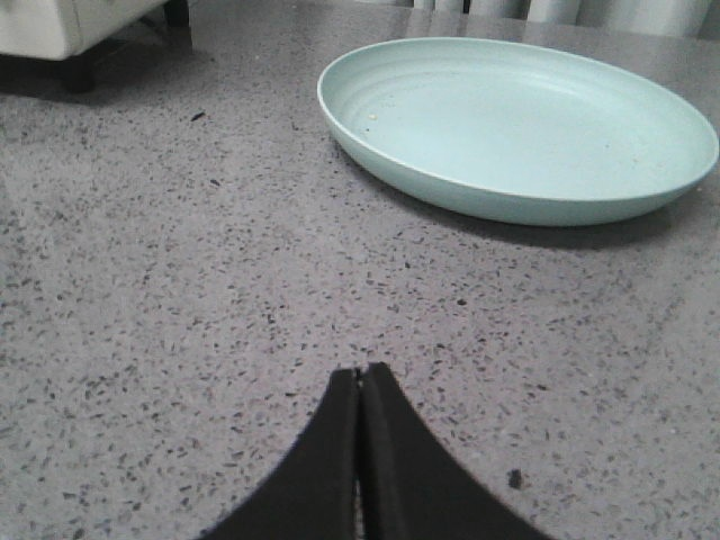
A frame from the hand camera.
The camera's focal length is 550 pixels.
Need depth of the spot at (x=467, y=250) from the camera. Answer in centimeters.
23.1 centimeters

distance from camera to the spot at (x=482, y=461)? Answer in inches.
6.0 inches

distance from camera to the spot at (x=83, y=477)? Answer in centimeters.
14.2 centimeters

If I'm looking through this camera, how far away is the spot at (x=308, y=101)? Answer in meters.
0.343 meters

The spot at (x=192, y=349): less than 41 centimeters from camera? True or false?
true

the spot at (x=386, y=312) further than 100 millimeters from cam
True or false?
true

